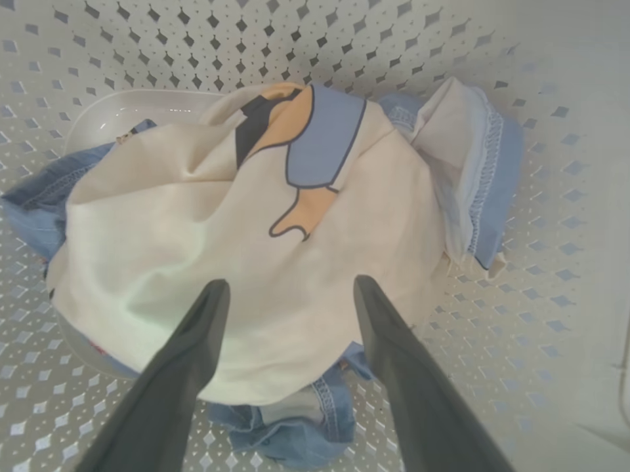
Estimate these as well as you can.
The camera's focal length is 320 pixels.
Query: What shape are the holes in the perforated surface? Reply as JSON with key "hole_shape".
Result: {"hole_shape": "diamond"}
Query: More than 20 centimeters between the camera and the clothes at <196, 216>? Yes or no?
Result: No
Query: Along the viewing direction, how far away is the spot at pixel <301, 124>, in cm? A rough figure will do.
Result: It's 12 centimeters away.
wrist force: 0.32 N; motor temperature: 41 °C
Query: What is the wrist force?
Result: The wrist force is 0.32 N.
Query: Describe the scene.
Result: A cream-coloured cloth with a cartoon-like print in blue, orange and black lies crumpled over blue denim-like fabric. The pile sits on a pale perforated surface, like the inside of a laundry basket. Two dark gripper fingers reach in from the bottom of the view.
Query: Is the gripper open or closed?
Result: The gripper is open, with a clear gap between its two fingers.
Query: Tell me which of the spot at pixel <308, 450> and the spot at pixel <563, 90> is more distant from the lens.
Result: I'd go with the spot at pixel <308, 450>.
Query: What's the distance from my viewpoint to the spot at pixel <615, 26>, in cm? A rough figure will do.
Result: The spot at pixel <615, 26> sits about 10 centimeters away.
